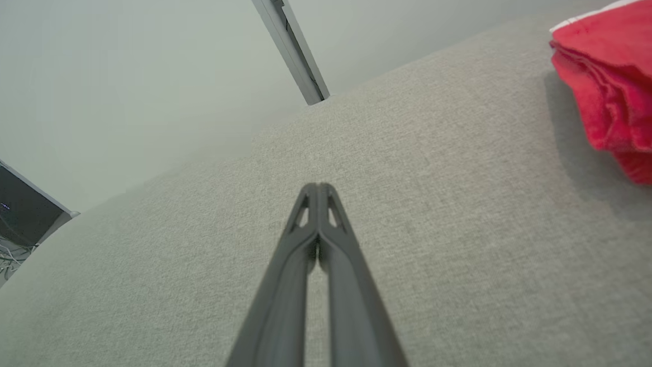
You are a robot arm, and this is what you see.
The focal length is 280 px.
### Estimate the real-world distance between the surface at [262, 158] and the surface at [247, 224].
Close to 0.107 m.

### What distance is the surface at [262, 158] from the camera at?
Close to 0.329 m.

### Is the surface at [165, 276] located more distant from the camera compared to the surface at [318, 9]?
no

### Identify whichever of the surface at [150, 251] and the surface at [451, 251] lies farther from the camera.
The more distant is the surface at [150, 251].

